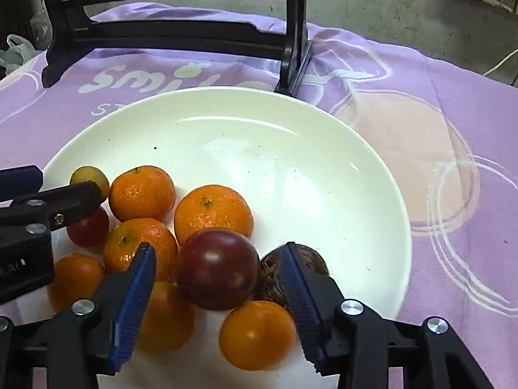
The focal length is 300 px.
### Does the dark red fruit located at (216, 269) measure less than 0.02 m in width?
no

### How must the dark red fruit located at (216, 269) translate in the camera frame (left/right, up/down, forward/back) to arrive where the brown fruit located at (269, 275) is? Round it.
right: 0.03 m, down: 0.01 m, forward: 0.02 m

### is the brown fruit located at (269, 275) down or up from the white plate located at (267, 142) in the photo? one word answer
down

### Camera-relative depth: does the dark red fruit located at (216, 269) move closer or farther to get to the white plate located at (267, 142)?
farther

